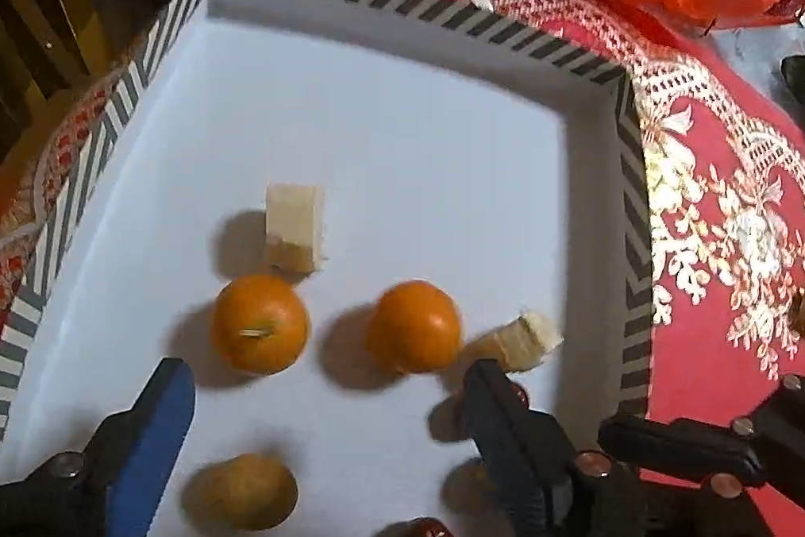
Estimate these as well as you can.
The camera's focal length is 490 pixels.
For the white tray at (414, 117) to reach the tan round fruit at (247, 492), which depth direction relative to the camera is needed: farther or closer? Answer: Closer
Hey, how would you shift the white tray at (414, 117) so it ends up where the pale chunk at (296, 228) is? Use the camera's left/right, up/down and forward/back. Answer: 0.051 meters left, 0.053 meters down, 0.055 meters back
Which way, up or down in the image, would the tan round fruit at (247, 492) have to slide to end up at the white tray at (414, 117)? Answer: Up
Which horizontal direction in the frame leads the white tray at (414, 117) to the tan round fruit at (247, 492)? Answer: Left
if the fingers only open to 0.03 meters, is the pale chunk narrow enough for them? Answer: Yes
